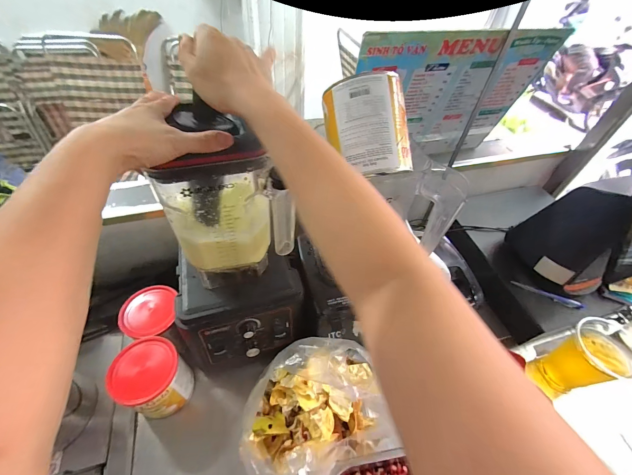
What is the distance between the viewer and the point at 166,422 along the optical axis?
50.0cm

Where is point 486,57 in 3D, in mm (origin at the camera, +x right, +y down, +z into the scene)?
(312, -328, 523)

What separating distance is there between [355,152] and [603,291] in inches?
27.07

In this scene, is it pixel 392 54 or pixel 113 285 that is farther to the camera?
pixel 113 285

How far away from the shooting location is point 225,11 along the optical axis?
5.608 ft

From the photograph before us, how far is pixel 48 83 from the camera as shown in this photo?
1.806m

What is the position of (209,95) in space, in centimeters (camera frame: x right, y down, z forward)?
(-9.7, -12.9, 26.1)

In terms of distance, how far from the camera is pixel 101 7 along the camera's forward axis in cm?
169.0

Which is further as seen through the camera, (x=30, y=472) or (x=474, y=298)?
(x=474, y=298)

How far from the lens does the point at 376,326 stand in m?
0.201

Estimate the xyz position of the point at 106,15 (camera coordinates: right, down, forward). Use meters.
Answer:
(-1.256, -1.327, 1.713)

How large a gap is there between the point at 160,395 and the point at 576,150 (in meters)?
1.144

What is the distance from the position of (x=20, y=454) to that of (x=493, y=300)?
2.529 ft

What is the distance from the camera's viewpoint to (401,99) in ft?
1.106

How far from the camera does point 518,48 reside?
0.529 meters

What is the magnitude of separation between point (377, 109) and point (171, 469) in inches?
24.21

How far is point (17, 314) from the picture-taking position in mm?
148

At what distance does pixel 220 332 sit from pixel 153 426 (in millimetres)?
217

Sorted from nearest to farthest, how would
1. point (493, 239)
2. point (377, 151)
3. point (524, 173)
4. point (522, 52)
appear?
point (377, 151) → point (522, 52) → point (493, 239) → point (524, 173)

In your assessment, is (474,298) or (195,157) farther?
(474,298)

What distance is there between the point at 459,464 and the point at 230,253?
0.337 m

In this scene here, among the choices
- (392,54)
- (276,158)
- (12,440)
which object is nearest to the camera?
(12,440)

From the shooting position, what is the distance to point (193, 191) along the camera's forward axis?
310mm
